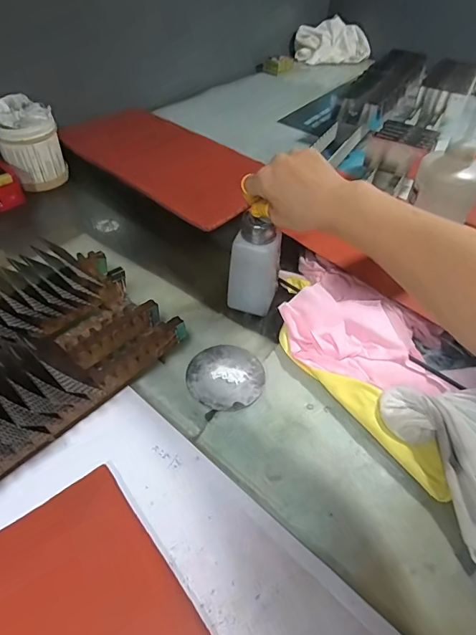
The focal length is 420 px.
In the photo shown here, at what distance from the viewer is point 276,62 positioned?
1.078 metres

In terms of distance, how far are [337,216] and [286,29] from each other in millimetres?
1190

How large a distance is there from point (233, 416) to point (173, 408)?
2.55 inches

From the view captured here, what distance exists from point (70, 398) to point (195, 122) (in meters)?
0.669

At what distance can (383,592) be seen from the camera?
0.334 meters

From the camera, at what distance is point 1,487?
0.373 metres

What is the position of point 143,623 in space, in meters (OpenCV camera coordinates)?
(-0.070, 0.224, 0.307)

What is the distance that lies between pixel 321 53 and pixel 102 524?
1.250 metres

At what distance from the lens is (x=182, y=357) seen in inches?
19.57

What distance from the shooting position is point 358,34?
3.792 feet

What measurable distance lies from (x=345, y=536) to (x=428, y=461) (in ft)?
0.352

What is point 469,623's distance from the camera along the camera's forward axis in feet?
1.069

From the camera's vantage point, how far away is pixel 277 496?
1.254 feet

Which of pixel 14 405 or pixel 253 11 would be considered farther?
pixel 253 11

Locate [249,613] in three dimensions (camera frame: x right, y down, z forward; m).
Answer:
(0.009, 0.224, 0.317)

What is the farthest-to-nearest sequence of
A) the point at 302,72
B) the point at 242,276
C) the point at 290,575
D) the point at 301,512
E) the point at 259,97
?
the point at 302,72
the point at 259,97
the point at 242,276
the point at 301,512
the point at 290,575

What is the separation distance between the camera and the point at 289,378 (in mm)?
472

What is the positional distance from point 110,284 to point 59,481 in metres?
0.222

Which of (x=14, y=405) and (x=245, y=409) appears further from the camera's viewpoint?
(x=245, y=409)

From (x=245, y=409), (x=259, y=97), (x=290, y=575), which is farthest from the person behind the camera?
(x=259, y=97)

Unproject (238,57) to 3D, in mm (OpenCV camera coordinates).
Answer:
(1, -842, 1355)

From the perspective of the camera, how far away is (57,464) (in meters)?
0.389

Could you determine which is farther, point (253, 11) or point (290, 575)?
point (253, 11)
